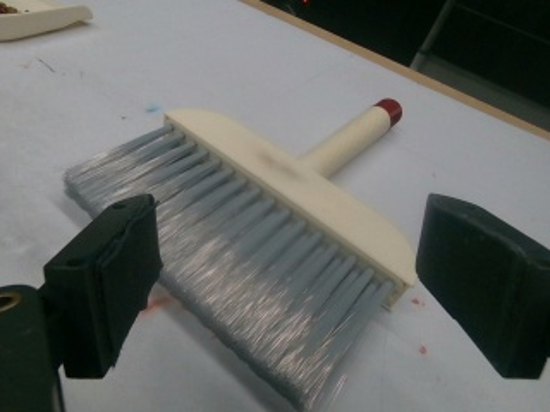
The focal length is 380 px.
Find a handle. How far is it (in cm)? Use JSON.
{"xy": [329, 157], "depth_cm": 23.2}
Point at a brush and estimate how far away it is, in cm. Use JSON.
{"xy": [287, 261], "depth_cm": 16.7}
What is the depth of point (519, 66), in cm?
136.5
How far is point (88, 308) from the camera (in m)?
0.065
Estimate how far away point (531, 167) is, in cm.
32.2
